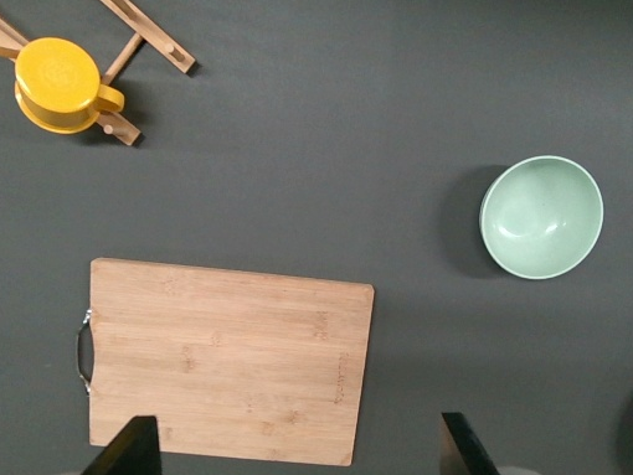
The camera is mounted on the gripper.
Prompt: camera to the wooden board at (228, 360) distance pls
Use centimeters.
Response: 57.9 cm

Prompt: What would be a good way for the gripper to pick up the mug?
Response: Lift it gently by its handle or sides, easing it clear of the wooden rack so that the rack doesn't get dragged along.

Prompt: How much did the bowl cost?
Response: The photo can't show what the bowl cost.

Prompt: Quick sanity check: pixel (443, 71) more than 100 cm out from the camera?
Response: no

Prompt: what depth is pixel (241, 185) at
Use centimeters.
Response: 56.2 cm

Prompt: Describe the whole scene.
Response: A yellow mug sits upside down on a wooden rack with pegs at the top left of a dark grey surface. A light wooden cutting board with a metal handle lies at the lower left, and an empty pale green bowl is on the right. Dark gripper fingers show at the bottom edge.

